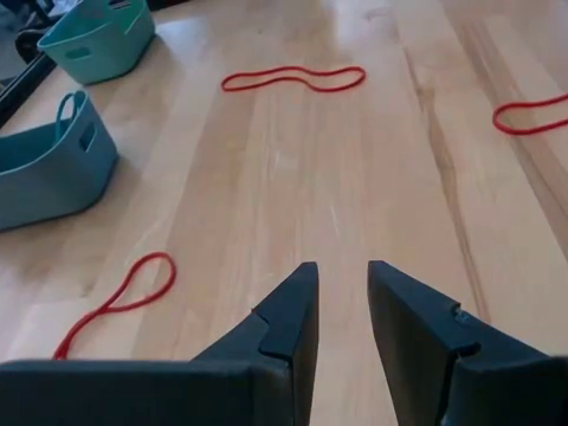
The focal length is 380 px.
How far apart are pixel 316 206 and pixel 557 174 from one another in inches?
5.63

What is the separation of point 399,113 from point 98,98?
1.177 ft

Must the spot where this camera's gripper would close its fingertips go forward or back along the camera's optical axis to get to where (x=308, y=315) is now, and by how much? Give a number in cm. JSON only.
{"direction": "back", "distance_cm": 3.3}

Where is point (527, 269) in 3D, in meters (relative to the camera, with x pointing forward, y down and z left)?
(0.182, 0.028, -0.120)

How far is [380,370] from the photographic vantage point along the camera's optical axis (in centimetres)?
17.3

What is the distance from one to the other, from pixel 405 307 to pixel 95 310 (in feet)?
0.75

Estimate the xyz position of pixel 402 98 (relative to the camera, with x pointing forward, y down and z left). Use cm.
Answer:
(29.8, -9.0, -9.4)

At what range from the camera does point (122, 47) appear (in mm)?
476

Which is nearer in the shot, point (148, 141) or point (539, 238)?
point (539, 238)

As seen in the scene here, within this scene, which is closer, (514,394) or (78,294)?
(514,394)

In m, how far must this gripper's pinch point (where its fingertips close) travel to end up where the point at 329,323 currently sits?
0.09

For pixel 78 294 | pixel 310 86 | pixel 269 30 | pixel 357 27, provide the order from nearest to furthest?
1. pixel 78 294
2. pixel 310 86
3. pixel 357 27
4. pixel 269 30

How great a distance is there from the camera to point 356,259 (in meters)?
0.21

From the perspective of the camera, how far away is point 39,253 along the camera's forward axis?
1.001 ft

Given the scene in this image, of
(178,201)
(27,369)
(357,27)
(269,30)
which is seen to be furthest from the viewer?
(269,30)

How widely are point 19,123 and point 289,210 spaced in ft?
1.36

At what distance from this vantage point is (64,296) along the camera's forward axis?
266 mm

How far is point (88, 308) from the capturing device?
252 millimetres

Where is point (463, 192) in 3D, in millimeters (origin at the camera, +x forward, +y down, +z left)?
(223, -12, -107)

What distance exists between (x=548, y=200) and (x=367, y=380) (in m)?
0.14

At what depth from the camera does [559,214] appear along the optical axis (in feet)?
0.64

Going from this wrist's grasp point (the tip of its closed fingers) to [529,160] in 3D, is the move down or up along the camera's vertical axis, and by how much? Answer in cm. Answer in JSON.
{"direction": "up", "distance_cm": 5.2}

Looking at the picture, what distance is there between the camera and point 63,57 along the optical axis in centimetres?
46.8

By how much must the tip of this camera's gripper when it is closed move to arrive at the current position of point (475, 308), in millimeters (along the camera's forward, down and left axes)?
(69, 25, -75)

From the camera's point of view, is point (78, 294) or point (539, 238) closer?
point (539, 238)

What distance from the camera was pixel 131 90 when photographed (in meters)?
0.45

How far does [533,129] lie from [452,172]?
0.06 metres
